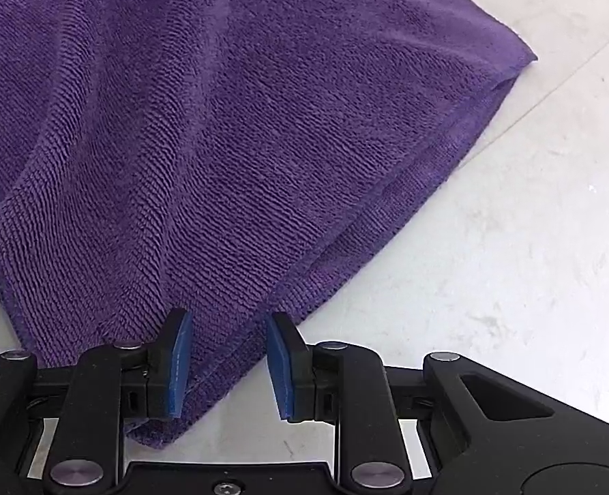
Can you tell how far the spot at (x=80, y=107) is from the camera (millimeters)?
I'd estimate 183 millimeters.
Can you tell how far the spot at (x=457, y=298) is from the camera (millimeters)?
I'd estimate 201 millimeters.
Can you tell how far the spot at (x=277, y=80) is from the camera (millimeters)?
I'd estimate 217 millimeters.
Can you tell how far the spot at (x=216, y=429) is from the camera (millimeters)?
I'd estimate 159 millimeters.
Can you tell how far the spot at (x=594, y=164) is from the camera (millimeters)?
I'd estimate 256 millimeters.
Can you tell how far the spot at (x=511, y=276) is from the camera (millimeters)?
I'd estimate 212 millimeters.
